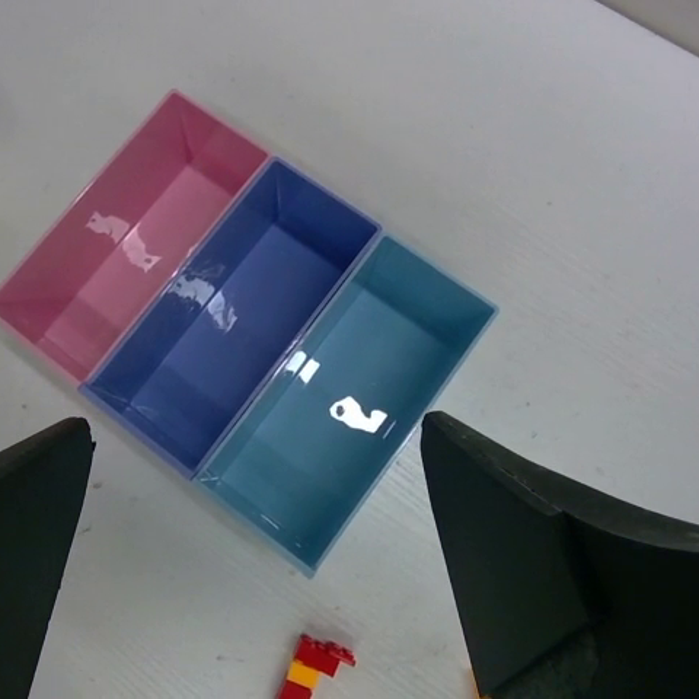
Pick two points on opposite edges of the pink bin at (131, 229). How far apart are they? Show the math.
True span: about 17.9 cm
Edges: (29, 344), (226, 126)
Span in the image = sqrt((226 - 29)^2 + (344 - 126)^2) = 294 px
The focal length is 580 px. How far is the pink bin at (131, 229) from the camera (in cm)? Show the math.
Depth = focal length * true span / span in the image = 580 * 17.9 / 294 = 35.3 cm
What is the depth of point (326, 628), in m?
0.33
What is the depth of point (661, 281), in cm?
37.0
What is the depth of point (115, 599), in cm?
33.7
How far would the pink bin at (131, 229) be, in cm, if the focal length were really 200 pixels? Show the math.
Depth = focal length * true span / span in the image = 200 * 17.9 / 294 = 12.2 cm
